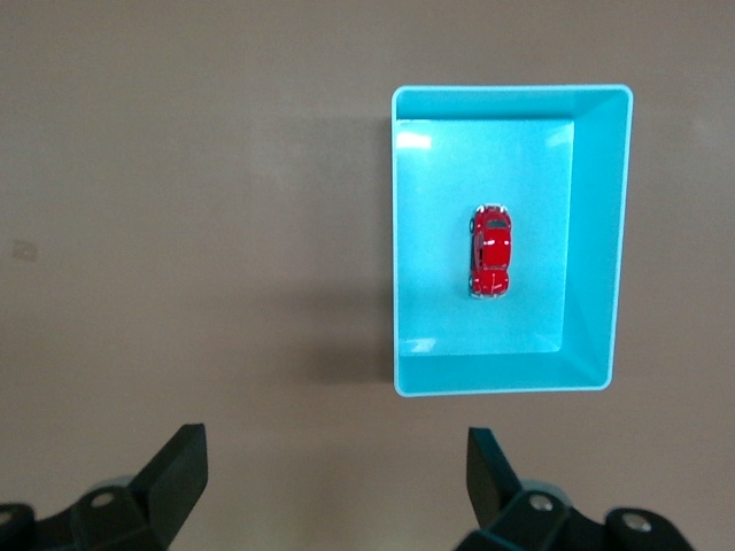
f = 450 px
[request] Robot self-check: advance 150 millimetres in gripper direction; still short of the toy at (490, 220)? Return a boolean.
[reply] true
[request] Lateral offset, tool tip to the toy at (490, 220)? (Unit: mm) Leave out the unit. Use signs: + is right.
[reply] +156
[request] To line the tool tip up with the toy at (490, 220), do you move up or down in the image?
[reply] up
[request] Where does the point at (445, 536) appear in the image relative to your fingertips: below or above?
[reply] below
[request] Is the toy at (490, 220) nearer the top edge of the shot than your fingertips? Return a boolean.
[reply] true
